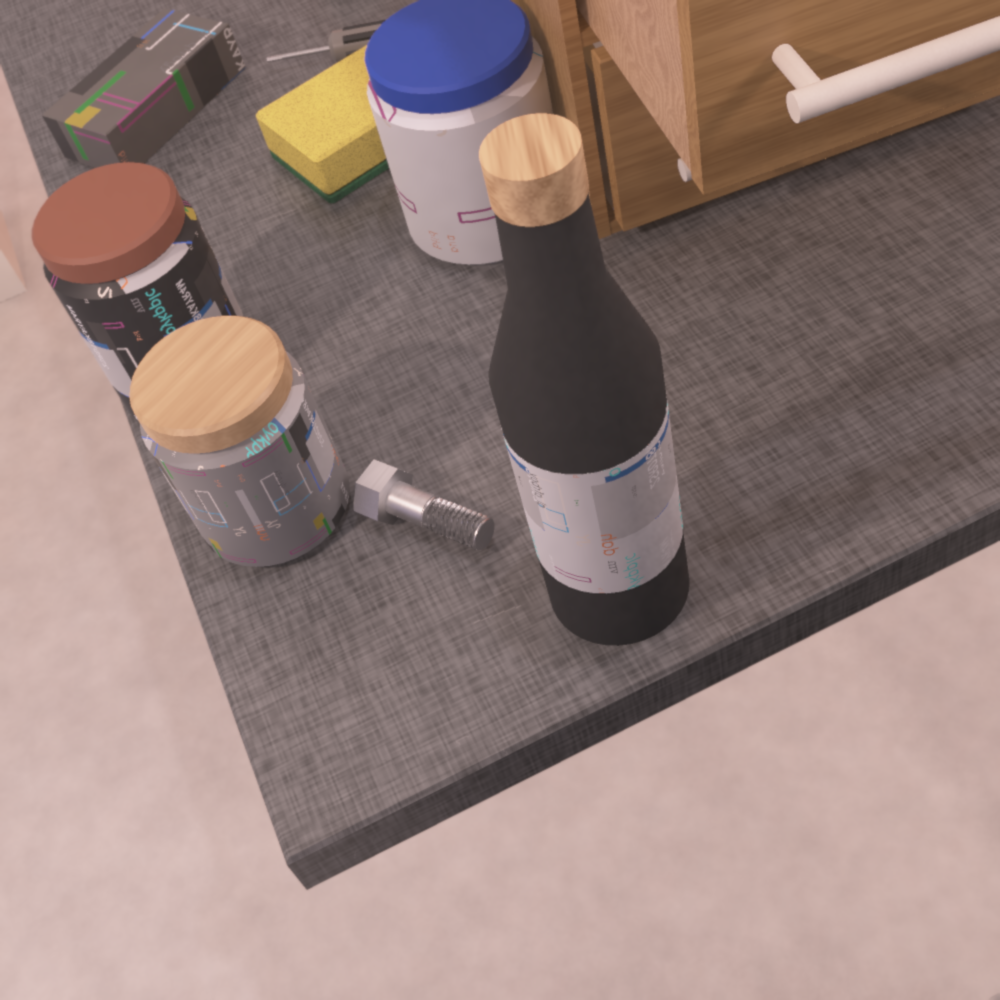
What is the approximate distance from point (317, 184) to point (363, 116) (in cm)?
4.6

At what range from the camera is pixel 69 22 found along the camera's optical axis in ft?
3.046

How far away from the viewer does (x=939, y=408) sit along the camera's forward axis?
586 mm

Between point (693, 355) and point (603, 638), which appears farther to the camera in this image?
point (693, 355)

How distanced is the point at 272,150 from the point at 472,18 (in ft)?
0.611

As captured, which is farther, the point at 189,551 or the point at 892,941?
the point at 892,941

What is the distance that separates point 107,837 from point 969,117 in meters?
1.239

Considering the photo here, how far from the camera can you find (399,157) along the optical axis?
65.2cm

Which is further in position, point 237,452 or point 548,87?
point 548,87

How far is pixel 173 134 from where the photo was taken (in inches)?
32.28

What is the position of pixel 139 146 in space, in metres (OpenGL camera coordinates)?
(-0.219, 0.215, -0.801)

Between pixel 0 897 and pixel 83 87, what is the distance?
104.0 cm

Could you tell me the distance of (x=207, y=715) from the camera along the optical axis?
1.602m

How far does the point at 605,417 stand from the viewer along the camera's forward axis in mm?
433

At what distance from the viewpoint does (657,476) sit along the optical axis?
1.549 ft

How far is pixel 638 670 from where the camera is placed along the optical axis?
53.4 cm

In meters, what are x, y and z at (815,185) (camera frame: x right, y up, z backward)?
(0.165, 0.164, -0.688)
